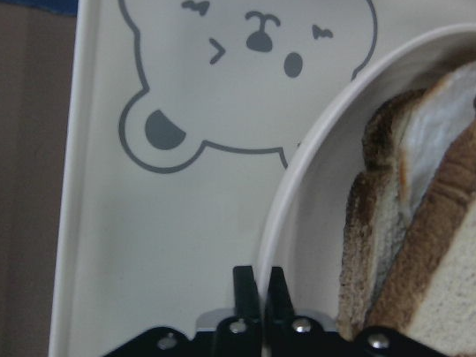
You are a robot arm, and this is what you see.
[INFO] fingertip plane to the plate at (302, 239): 1.8 centimetres
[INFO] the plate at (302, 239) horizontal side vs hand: Right
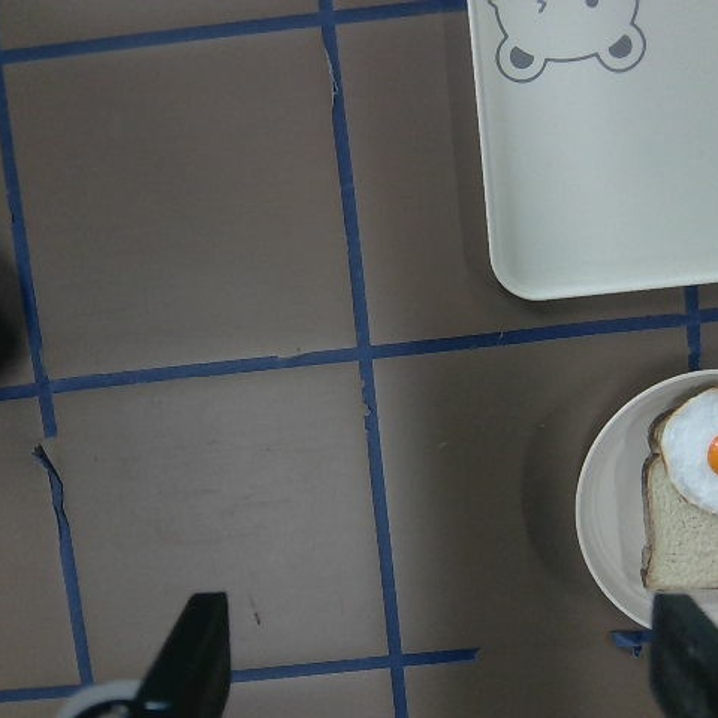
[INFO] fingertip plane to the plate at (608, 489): 34.9 centimetres
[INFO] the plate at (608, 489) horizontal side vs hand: Right
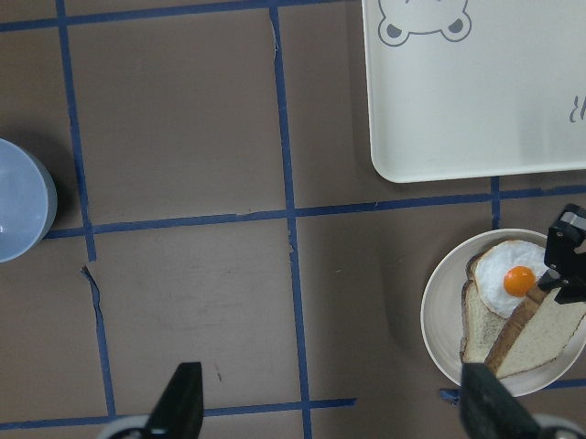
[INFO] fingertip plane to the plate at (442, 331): 33.8 centimetres
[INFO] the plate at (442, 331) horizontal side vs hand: Right
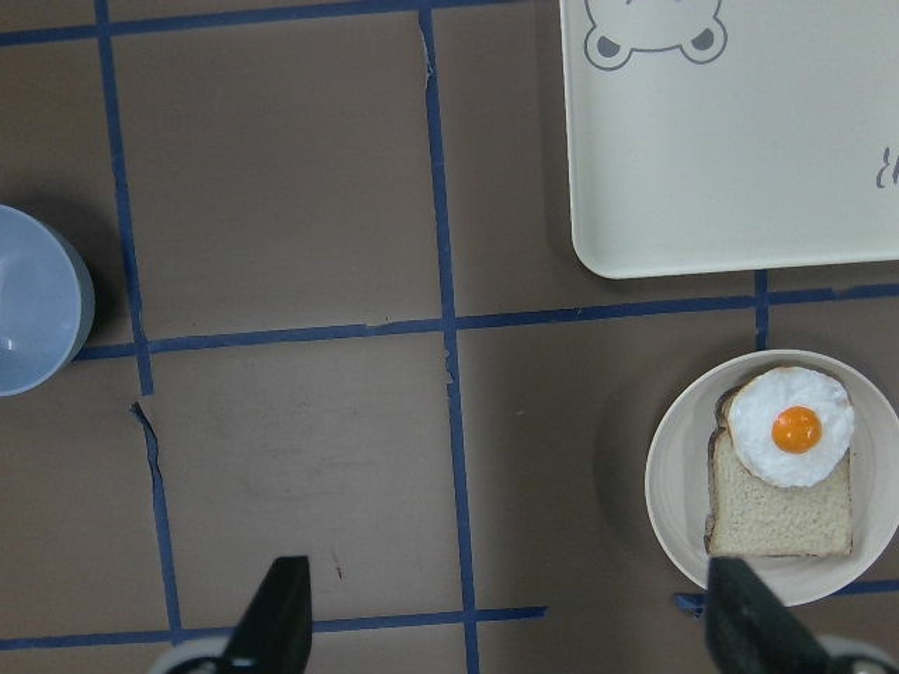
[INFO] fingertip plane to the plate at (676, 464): 34.4 centimetres
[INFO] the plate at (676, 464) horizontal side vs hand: Right
